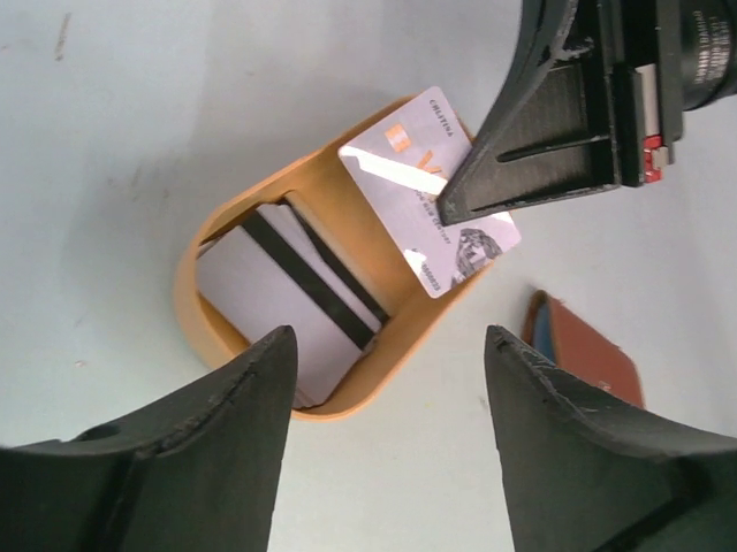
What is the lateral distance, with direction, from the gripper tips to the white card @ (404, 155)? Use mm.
To be in line with the white card @ (404, 155), the fingertips should slide 6 millimetres right.

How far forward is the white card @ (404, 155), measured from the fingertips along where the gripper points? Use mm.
Looking down the gripper's axis, the fingertips are behind the white card @ (404, 155) by 102 millimetres.

